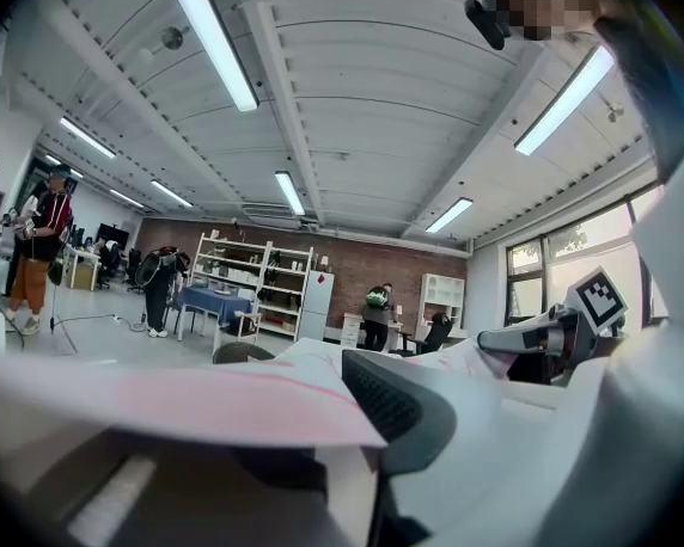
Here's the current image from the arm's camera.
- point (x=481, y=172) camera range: 1.80 metres
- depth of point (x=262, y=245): 4.25 metres
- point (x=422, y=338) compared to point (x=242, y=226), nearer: Point (x=422, y=338)
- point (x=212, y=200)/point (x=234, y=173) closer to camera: Point (x=234, y=173)
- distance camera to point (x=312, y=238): 4.26 metres
